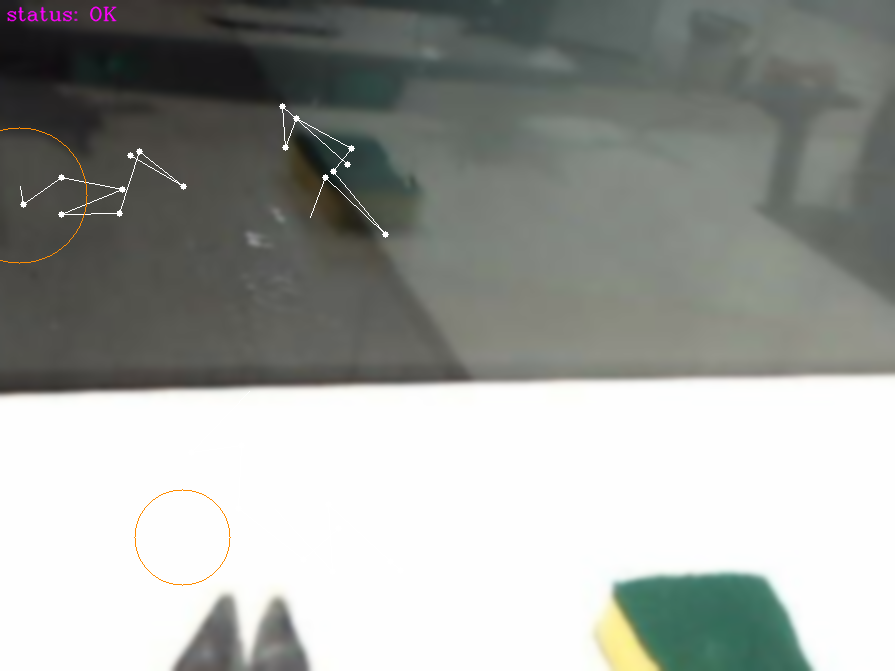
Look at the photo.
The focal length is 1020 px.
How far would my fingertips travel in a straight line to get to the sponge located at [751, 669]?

about 13.1 inches

